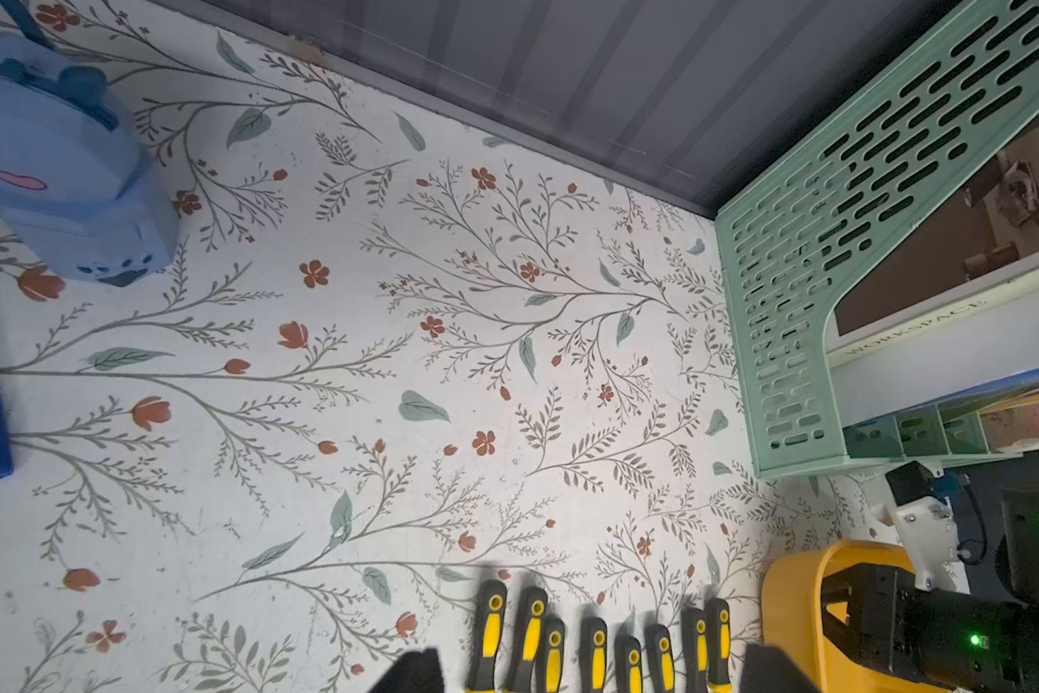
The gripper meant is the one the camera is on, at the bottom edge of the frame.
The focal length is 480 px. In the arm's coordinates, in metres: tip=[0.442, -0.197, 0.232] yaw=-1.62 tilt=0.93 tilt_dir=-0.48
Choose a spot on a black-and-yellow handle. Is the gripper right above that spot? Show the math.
Black-and-yellow handle: pixel (555, 634)
Going straight down, the gripper lands at: (400, 616)
Offset right in the image ≈ 0.093 m
Offset up in the image ≈ -0.012 m
Image right, in the arm's axes = (cos(yaw), sin(yaw)) = (cos(-1.62), sin(-1.62)) = (-0.049, -0.999)
Image up, in the arm's axes = (-sin(yaw), cos(yaw)) = (0.999, -0.049)
Move = offset right × image right + offset up × image up = 0.093 × (-0.049, -0.999) + (-0.012) × (0.999, -0.049) = (-0.017, -0.092) m
Target = tip + move = (0.442, -0.197) + (-0.017, -0.092) = (0.425, -0.289) m
Distance to move = √((-0.017)² + (-0.092)²) = 0.094 m
Lined up (within 0.02 m)? 0.094 ≥ 0.02, so no
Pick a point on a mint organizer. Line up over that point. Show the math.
Mint organizer: pixel (852, 189)
Going straight down, the gripper lands at: (400, 616)
Offset right in the image ≈ 0.266 m
Offset up in the image ≈ 0.280 m
Image right, in the arm's axes = (cos(yaw), sin(yaw)) = (cos(-1.62), sin(-1.62)) = (-0.049, -0.999)
Image up, in the arm's axes = (-sin(yaw), cos(yaw)) = (0.999, -0.049)
Move = offset right × image right + offset up × image up = 0.266 × (-0.049, -0.999) + 0.280 × (0.999, -0.049) = (0.267, -0.279) m
Target = tip + move = (0.442, -0.197) + (0.267, -0.279) = (0.709, -0.476) m
Distance to move = √(0.267² + (-0.279)²) = 0.386 m
Lined up to begin with (within 0.02 m)? 0.386 ≥ 0.02, so no
